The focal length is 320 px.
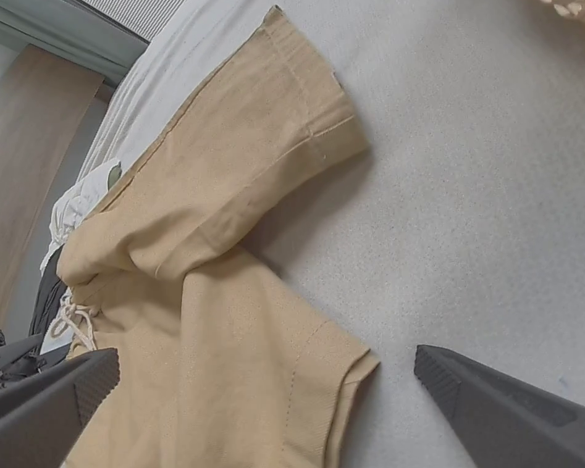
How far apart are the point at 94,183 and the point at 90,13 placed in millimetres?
973

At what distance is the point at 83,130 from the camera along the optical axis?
3.718 ft

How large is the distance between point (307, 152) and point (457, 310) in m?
0.082

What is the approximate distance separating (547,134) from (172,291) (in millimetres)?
203

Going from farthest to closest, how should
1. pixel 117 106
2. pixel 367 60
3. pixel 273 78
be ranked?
pixel 117 106
pixel 273 78
pixel 367 60

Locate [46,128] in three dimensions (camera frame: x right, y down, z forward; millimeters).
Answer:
(-938, -384, 970)

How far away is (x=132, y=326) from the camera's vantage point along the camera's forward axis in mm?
246

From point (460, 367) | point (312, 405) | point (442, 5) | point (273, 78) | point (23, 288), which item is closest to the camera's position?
point (460, 367)

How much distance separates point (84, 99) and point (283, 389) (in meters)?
1.452

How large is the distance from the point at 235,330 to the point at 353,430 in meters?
0.063

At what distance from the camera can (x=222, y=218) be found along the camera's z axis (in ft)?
0.484

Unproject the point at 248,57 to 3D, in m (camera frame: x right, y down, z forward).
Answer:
(-0.040, -0.166, 0.272)

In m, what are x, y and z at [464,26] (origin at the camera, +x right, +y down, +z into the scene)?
(0.078, -0.088, 0.114)

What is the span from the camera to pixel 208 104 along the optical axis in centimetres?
29.5

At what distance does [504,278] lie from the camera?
8.4cm

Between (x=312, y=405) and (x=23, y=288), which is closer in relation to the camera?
(x=312, y=405)

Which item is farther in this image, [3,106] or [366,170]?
[3,106]

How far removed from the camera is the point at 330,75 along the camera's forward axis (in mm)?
151

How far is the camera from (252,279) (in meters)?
0.145

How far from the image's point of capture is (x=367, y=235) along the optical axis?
0.125 m

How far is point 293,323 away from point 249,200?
5.6 cm

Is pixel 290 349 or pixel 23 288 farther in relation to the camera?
pixel 23 288

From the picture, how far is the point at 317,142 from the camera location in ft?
0.422
